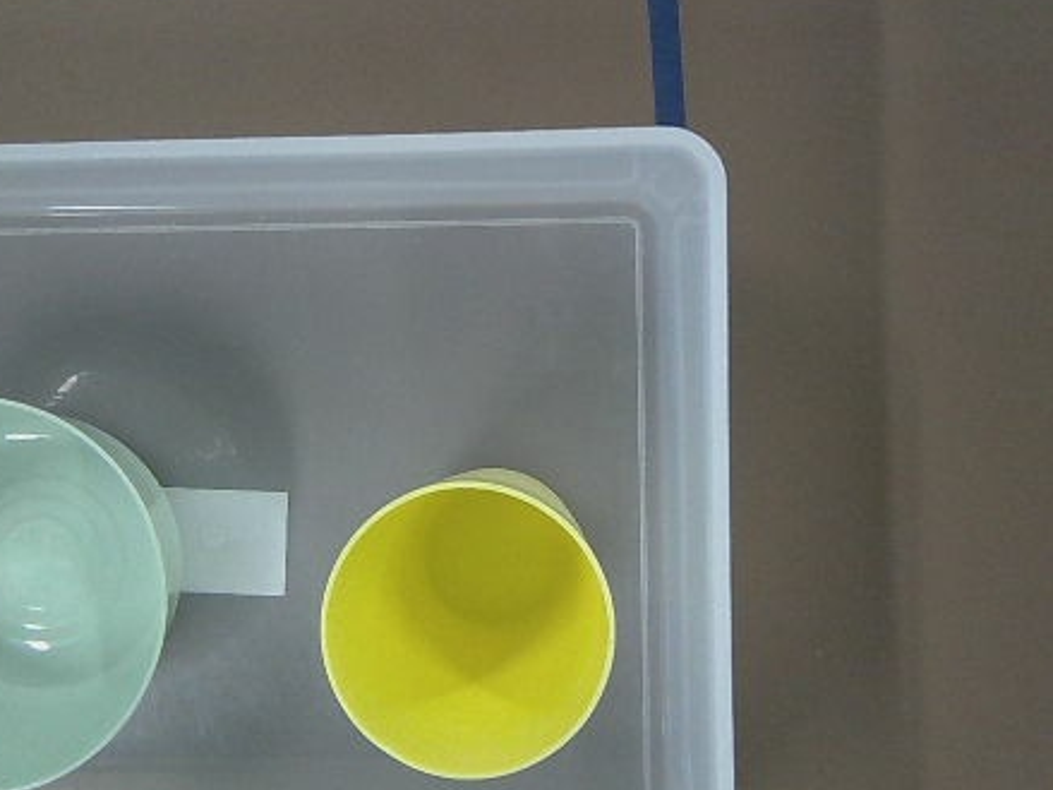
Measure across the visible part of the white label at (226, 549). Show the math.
True span ≈ 3.5 cm
Opposite edges: (226, 491), (226, 594)
Span in the image = 594 − 491 = 103 px
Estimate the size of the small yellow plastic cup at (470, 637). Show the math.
True span ≈ 8.1 cm
Opposite edges: (401, 498), (534, 764)
Span in the image = √((534 − 401)² + (764 − 498)²) = 297 px
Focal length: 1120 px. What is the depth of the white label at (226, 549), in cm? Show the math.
Distance = focal length × true span / span in the image = 1120 × 3.5 / 103 = 38.1 cm
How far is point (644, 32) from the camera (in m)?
0.373
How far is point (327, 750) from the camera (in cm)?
37.2
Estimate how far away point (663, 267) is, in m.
0.369
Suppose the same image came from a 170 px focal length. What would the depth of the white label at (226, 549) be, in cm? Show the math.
Distance = focal length × true span / span in the image = 170 × 3.5 / 103 = 5.8 cm
